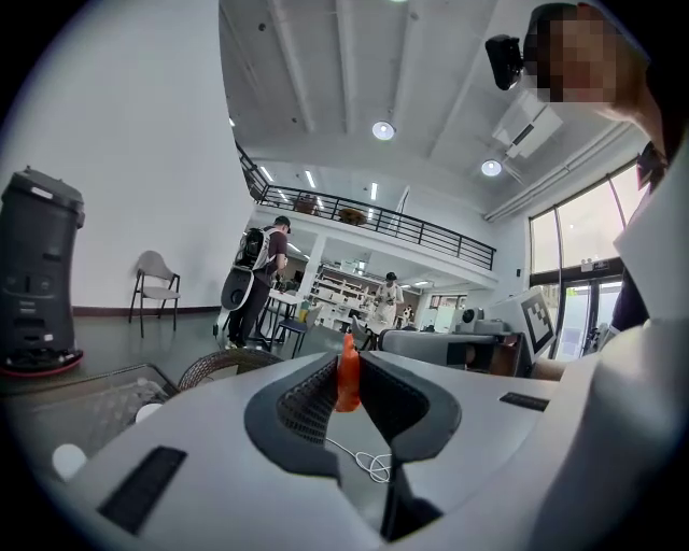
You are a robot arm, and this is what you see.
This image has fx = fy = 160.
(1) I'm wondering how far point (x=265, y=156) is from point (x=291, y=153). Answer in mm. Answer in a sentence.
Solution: In the real scene, point (x=291, y=153) and point (x=265, y=156) are separated by 1095 mm, point to point.
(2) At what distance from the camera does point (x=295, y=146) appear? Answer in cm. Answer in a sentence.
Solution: Point (x=295, y=146) appears at a camera distance of 481.1 cm.
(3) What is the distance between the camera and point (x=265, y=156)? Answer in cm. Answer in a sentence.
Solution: Point (x=265, y=156) is at a depth of 500.3 cm.
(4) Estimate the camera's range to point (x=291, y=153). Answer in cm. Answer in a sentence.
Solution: Point (x=291, y=153) has a depth from the camera of 488.9 cm.
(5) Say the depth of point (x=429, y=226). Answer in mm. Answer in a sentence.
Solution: Point (x=429, y=226) appears at a camera distance of 4460 mm.
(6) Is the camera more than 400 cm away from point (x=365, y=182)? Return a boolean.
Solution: True
